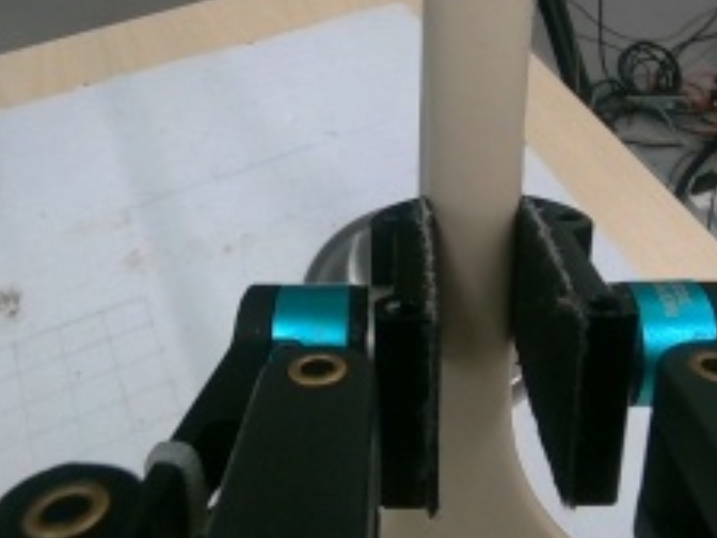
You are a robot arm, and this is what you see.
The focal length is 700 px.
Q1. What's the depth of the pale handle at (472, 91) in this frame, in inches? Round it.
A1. 4 in

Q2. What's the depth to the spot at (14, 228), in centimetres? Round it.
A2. 44 cm

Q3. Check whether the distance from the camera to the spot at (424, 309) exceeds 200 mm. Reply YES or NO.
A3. NO

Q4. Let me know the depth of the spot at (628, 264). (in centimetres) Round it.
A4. 40 cm

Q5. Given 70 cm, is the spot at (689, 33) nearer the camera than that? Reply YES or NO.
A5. NO

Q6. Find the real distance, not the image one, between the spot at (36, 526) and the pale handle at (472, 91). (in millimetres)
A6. 69 mm

